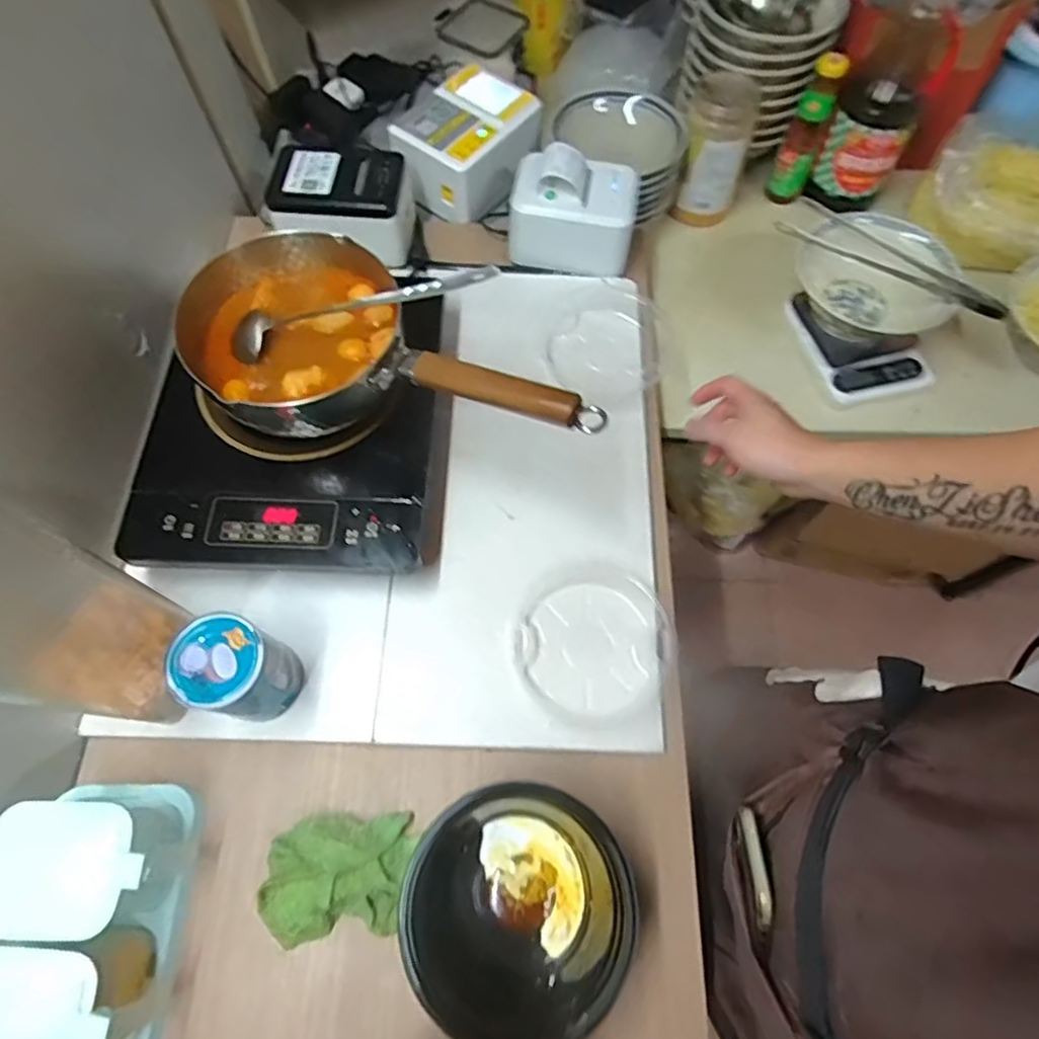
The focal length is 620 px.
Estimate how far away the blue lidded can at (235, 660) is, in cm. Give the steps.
Edge pixels: (164, 668), (304, 668)
True span: about 11.7 cm
Span in pixels = 304 - 164 = 140 px
Depth = focal length * true span / span in pixels = 620 * 11.7 / 140 = 51.8 cm
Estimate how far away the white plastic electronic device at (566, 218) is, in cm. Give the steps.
Edge pixels: (572, 146), (572, 275)
True span: about 15.3 cm
Span in pixels = 275 - 146 = 129 px
Depth = focal length * true span / span in pixels = 620 * 15.3 / 129 = 73.5 cm
